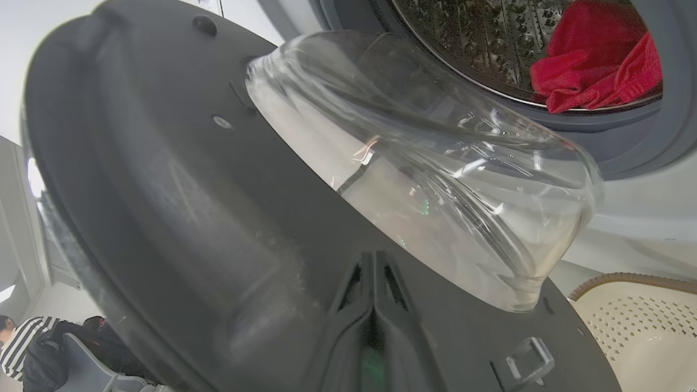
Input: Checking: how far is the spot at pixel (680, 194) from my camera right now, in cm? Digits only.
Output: 27.0
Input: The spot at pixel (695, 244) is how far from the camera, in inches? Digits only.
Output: 11.6
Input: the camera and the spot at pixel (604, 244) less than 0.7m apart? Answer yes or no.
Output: yes
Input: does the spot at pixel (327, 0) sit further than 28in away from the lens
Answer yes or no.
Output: no
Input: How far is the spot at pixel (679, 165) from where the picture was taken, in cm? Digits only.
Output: 25.1
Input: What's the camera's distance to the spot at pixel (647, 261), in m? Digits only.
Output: 0.380
